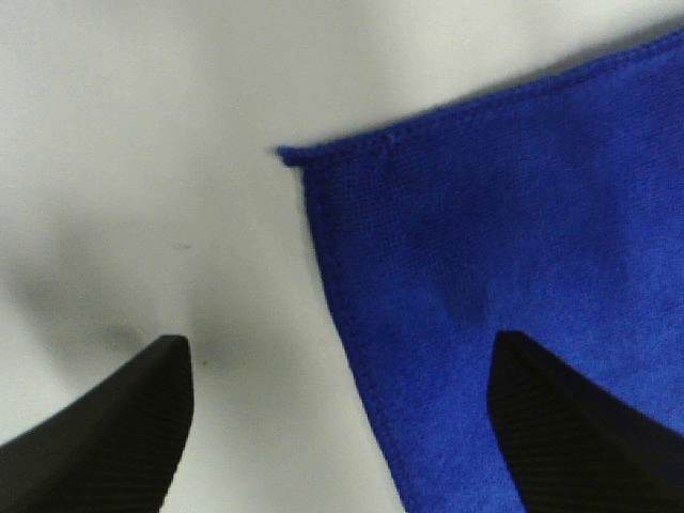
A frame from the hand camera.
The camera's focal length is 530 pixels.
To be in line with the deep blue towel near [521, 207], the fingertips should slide 4.7 cm right.
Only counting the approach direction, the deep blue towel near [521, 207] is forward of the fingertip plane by 2.7 cm.
